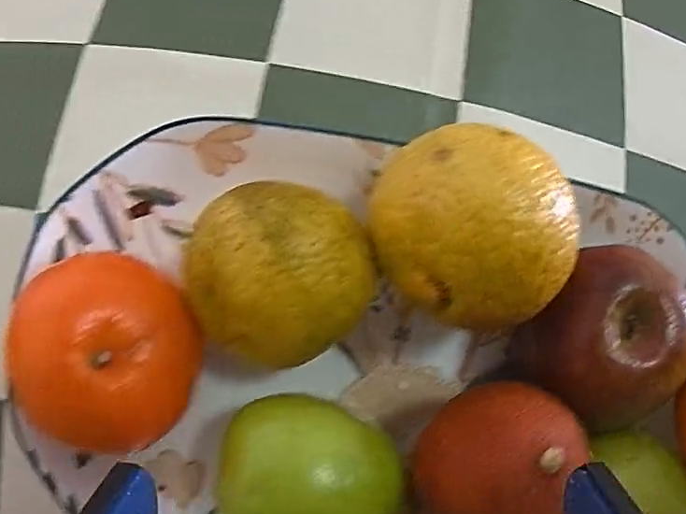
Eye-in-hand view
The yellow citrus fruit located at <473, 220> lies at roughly 13.6 centimeters from the camera.
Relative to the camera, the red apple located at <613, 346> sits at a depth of 15.5 centimeters.
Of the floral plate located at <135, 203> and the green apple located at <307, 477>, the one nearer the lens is the green apple.
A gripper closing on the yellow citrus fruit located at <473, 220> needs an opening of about 5.7 centimeters.
